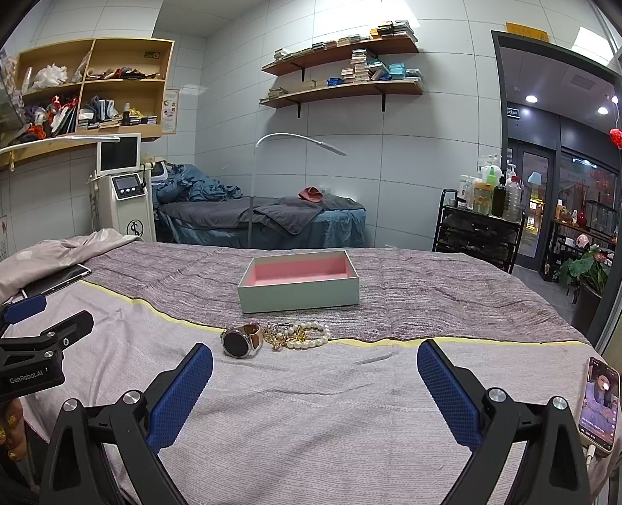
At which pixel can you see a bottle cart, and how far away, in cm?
(478, 222), 81.4 cm

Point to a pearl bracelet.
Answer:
(311, 336)

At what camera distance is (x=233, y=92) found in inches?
84.89

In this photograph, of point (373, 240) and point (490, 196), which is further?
point (373, 240)

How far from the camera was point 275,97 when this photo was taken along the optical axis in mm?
1651

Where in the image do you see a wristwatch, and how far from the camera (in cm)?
[238, 343], 29.8 cm

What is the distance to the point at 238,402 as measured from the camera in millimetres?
216

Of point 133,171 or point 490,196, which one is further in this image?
point 133,171

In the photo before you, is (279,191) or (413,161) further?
(279,191)

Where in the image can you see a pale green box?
(297, 280)

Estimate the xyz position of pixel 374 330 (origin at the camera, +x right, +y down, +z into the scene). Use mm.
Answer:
(88, 107, 336)

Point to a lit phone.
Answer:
(600,404)

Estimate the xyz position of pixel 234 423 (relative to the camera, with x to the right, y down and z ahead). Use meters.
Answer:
(-0.072, 0.157, 0.192)

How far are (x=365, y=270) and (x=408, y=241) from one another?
1086 millimetres

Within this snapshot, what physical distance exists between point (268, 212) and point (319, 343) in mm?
926

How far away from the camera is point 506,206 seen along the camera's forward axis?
771 mm

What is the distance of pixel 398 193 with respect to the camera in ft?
4.856

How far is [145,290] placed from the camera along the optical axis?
0.451m

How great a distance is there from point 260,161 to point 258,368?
2.098 m

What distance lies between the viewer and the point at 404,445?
0.523ft

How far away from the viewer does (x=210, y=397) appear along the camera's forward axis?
22.2 cm

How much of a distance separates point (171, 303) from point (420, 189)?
1400mm

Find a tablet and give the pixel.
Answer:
[57, 278]
